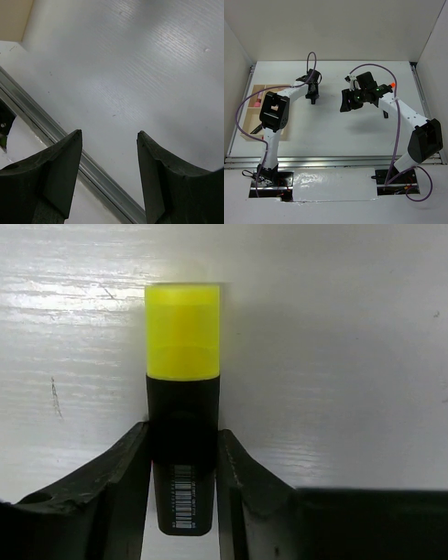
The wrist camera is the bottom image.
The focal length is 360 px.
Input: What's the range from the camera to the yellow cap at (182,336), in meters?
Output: Roughly 0.117 m.
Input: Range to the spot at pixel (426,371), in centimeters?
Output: Roughly 14.8 cm.
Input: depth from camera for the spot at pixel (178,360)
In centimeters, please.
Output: Roughly 12.0 cm.
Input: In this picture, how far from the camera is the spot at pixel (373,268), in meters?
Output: Roughly 0.134 m.
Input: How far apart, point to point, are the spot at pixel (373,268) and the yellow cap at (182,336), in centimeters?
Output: Roughly 7.4 cm.
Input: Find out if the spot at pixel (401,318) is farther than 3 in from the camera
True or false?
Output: True.
